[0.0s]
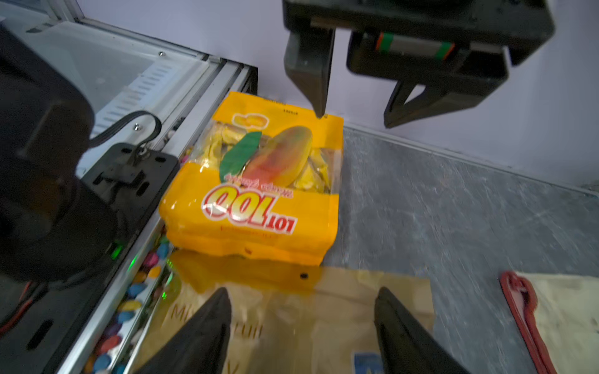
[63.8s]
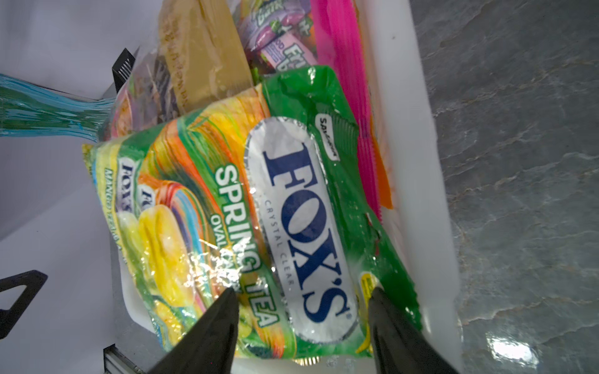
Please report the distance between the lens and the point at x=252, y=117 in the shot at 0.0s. roughly 20.8 centimeters
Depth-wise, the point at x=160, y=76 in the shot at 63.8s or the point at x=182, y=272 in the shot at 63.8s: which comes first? the point at x=182, y=272 in the shot at 63.8s
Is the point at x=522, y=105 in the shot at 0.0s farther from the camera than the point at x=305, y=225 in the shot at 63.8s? yes
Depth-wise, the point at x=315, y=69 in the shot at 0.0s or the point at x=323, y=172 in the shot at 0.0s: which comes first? the point at x=315, y=69 in the shot at 0.0s
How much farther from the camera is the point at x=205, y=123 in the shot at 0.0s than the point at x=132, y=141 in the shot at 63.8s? 16.2 centimeters
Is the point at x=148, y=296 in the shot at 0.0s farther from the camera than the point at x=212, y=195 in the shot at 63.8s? yes
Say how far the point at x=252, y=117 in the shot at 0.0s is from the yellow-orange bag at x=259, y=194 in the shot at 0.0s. roughly 8.3 centimeters
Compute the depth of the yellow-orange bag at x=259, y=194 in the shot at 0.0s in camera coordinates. roughly 16.4 centimeters
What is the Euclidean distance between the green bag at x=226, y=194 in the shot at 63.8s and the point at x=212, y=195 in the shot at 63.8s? roughly 0.8 centimeters
